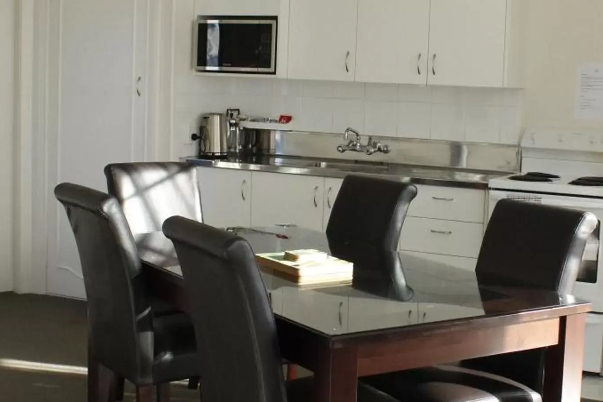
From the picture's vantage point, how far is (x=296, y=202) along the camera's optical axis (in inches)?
229

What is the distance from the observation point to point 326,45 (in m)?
5.88

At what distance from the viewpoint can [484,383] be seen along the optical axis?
3.21m

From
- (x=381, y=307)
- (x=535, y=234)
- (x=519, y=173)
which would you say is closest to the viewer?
(x=381, y=307)

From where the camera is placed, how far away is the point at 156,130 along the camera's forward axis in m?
6.13

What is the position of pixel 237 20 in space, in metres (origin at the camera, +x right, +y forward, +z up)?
(-0.35, 6.00, 0.98)

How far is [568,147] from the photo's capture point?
5540 millimetres

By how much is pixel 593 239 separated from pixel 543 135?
1202 millimetres

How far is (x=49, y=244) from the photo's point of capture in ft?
21.5

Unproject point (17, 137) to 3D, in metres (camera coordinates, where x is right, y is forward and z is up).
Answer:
(-1.68, 6.61, 0.37)

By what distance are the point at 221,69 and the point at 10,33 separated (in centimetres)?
139

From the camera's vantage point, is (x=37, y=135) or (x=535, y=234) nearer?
(x=535, y=234)

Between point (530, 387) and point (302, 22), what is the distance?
304cm

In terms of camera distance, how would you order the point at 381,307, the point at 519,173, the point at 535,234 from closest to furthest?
the point at 381,307 → the point at 535,234 → the point at 519,173

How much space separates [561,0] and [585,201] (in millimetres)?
1189

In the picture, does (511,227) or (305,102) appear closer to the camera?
(511,227)

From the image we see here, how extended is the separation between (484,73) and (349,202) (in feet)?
4.66

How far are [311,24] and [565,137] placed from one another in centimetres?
148

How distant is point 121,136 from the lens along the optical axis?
6.30 m

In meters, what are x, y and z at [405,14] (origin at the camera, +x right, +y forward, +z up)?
(0.54, 5.63, 0.96)

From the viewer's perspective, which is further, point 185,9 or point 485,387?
point 185,9

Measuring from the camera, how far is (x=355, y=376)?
107 inches

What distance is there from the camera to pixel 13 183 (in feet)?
21.8
